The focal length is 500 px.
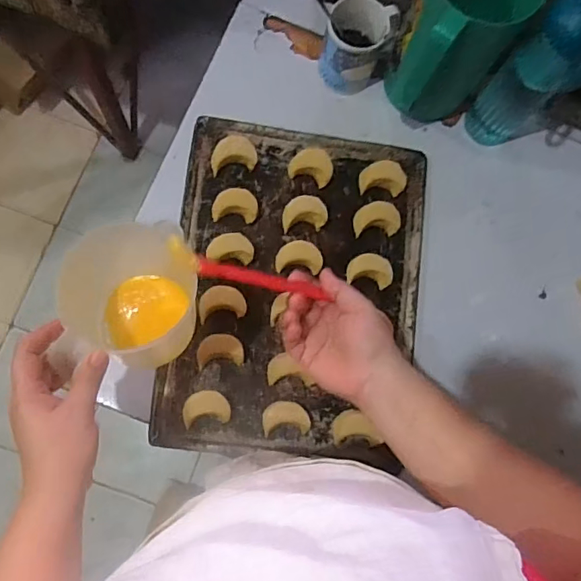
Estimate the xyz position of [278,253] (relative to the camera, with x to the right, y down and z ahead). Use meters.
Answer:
(-0.017, -0.050, 0.700)

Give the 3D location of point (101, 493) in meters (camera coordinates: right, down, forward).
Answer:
(-0.515, 0.555, 1.319)

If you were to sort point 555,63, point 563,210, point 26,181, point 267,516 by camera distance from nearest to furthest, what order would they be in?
point 267,516, point 555,63, point 563,210, point 26,181

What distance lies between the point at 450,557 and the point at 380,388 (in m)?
0.217

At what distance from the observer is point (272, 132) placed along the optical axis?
743mm

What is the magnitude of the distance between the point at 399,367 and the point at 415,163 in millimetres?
408

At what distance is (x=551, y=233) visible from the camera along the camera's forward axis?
79.1cm

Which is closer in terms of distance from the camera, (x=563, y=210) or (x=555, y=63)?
(x=555, y=63)

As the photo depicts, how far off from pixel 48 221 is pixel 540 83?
4.387ft

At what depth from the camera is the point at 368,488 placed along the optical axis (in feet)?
1.272

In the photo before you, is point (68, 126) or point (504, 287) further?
point (68, 126)

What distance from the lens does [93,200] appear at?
60.36 inches

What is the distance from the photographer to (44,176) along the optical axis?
4.941 ft

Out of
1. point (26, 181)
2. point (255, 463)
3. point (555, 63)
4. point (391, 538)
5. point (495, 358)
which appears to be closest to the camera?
point (391, 538)

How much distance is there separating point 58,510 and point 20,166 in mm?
1411

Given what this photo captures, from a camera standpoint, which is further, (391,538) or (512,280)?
(512,280)

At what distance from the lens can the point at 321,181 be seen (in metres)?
0.732

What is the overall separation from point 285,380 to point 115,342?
0.734ft

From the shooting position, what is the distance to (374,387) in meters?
0.453

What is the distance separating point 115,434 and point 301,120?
40.18 inches

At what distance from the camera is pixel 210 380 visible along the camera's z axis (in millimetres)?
650

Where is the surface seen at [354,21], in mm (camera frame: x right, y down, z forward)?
(85, -359, 705)

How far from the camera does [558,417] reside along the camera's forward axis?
2.341ft
